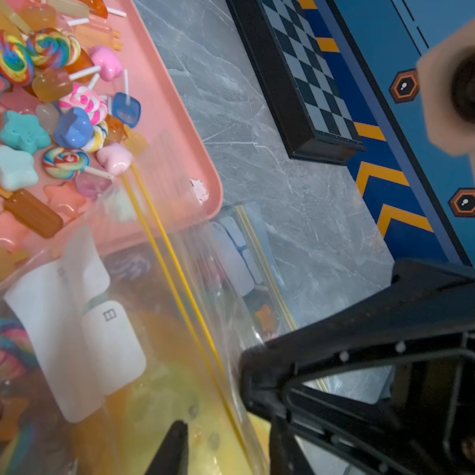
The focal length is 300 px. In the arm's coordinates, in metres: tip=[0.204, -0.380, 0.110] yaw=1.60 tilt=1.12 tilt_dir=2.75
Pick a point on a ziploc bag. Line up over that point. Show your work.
Ziploc bag: pixel (7, 440)
Going straight down, the gripper lands at: (119, 436)
Gap right in the image: about -0.051 m
Gap up in the image: about -0.002 m
Image right, in the arm's axes = (cos(yaw), sin(yaw)) = (cos(1.60), sin(1.60)) = (-0.029, 1.000)
Image up, in the arm's axes = (-sin(yaw), cos(yaw)) = (-1.000, -0.029)
Move = gap right * image right + gap up * image up = -0.051 * (-0.029, 1.000) + (-0.002) * (-1.000, -0.029) = (0.003, -0.051) m
Target = tip + move = (0.204, -0.380) + (0.003, -0.051) = (0.207, -0.431) m
Distance to move = sqrt(0.003^2 + (-0.051)^2) = 0.051 m
Lined up before moving (within 0.02 m)? 0.051 >= 0.02, so no
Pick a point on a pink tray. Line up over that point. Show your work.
Pink tray: pixel (151, 84)
Going straight down, the gripper lands at: (119, 436)
Gap right in the image: about -0.019 m (measured in the arm's xy plane; from this camera angle, the point appears right of the landing spot)
Gap up in the image: about 0.249 m
Image right, in the arm's axes = (cos(yaw), sin(yaw)) = (cos(1.60), sin(1.60)) = (-0.029, 1.000)
Image up, in the arm's axes = (-sin(yaw), cos(yaw)) = (-1.000, -0.029)
Move = gap right * image right + gap up * image up = -0.019 * (-0.029, 1.000) + 0.249 * (-1.000, -0.029) = (-0.248, -0.026) m
Target = tip + move = (0.204, -0.380) + (-0.248, -0.026) = (-0.044, -0.406) m
Distance to move = sqrt((-0.248)^2 + (-0.026)^2) = 0.249 m
Lined up before moving (within 0.02 m)? 0.249 >= 0.02, so no
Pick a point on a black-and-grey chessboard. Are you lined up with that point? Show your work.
Black-and-grey chessboard: pixel (291, 69)
Going straight down, the gripper lands at: (119, 436)
Gap right in the image: about 0.133 m
Gap up in the image: about 0.378 m
Image right, in the arm's axes = (cos(yaw), sin(yaw)) = (cos(1.60), sin(1.60)) = (-0.029, 1.000)
Image up, in the arm's axes = (-sin(yaw), cos(yaw)) = (-1.000, -0.029)
Move = gap right * image right + gap up * image up = 0.133 * (-0.029, 1.000) + 0.378 * (-1.000, -0.029) = (-0.382, 0.122) m
Target = tip + move = (0.204, -0.380) + (-0.382, 0.122) = (-0.178, -0.258) m
Distance to move = sqrt((-0.382)^2 + 0.122^2) = 0.401 m
Lined up (within 0.02 m)? 0.401 >= 0.02, so no
